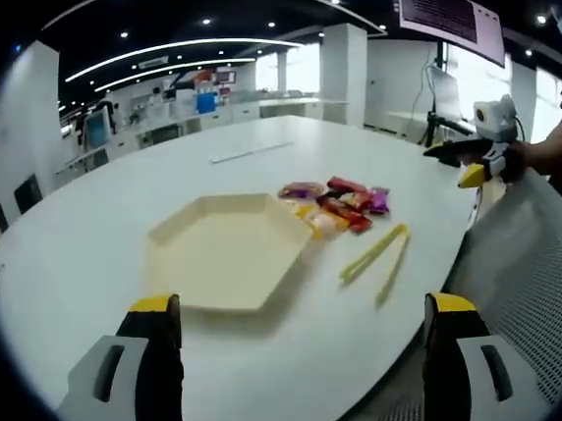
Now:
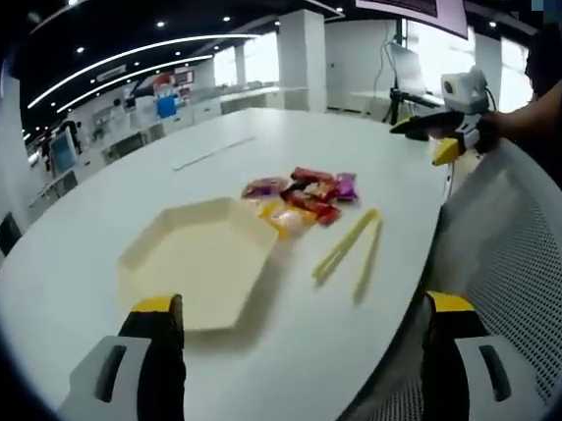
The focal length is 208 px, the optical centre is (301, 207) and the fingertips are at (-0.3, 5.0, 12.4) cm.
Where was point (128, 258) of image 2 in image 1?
[157, 235]
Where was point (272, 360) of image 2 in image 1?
[291, 350]
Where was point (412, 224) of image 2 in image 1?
[437, 243]
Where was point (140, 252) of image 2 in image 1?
[171, 231]
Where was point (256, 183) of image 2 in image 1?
[294, 185]
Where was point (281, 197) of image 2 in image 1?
[316, 202]
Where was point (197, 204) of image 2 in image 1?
[235, 195]
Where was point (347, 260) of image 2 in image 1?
[373, 267]
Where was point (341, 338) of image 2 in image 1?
[359, 337]
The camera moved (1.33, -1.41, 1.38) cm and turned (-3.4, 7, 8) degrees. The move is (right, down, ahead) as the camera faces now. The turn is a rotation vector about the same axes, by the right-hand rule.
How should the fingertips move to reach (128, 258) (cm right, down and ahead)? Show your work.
In image 1: (157, 235)
Lens distortion: too large to triangulate
Depth ≈ 19.9 cm
Right of the camera ≈ -23.3 cm
Down from the camera ≈ 6.9 cm
From the fingertips = (right, down, depth) - fingertips = (-23.3, 6.9, 19.9) - (-0.3, 5.0, 12.4) = (-23.0, 1.9, 7.5) cm
Between the fingers? no
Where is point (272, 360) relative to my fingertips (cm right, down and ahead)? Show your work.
In image 1: (291, 350)
Lens distortion: too large to triangulate
Depth ≈ 14.1 cm
Right of the camera ≈ -2.5 cm
Down from the camera ≈ 13.2 cm
From the fingertips = (right, down, depth) - fingertips = (-2.5, 13.2, 14.1) - (-0.3, 5.0, 12.4) = (-2.2, 8.2, 1.7) cm
Between the fingers? no
